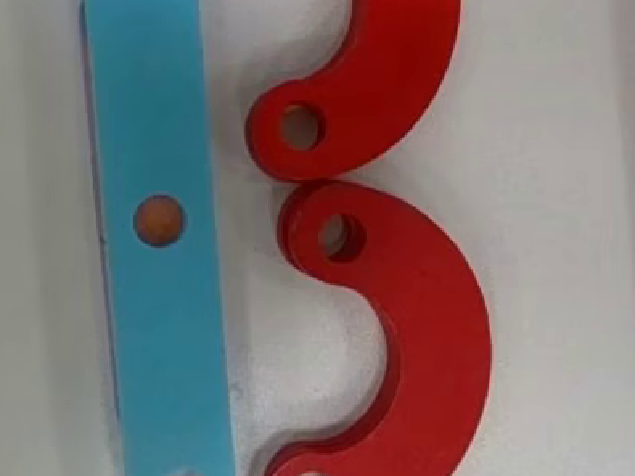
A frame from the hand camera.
est. distance point (x=169, y=153) to point (x=505, y=288) (mm): 79
camera range to point (x=450, y=349) (mm): 210
point (x=172, y=335) depth estimate (mm): 188
depth to point (x=505, y=288) (mm): 220
camera distance difference point (x=499, y=332) vs point (x=169, y=153) (mm): 35
